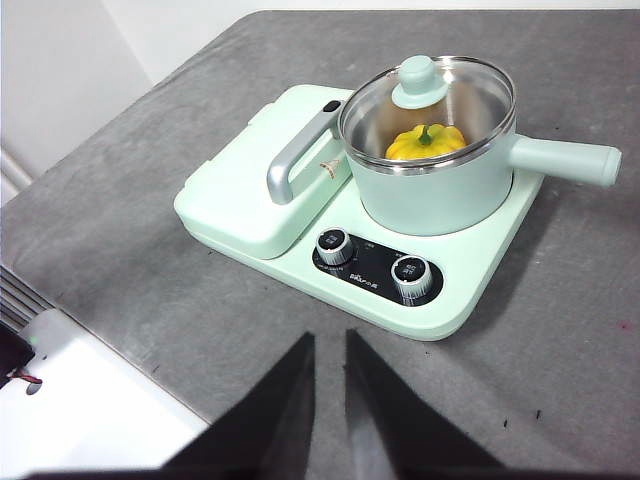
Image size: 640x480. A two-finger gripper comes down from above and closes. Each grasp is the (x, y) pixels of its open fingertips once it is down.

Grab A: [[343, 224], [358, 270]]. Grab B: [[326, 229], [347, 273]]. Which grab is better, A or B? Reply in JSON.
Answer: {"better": "B", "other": "slips"}

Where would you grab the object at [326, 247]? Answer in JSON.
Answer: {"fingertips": [[308, 250], [355, 265]]}

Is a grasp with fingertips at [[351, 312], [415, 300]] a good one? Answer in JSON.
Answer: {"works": false, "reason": "finger_hits_object"}

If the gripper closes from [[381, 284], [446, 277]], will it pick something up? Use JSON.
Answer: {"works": true}

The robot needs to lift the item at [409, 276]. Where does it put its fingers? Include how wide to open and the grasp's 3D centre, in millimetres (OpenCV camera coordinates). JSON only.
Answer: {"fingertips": [[382, 287], [444, 274]], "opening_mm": 54, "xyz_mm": [75, 38, 396]}

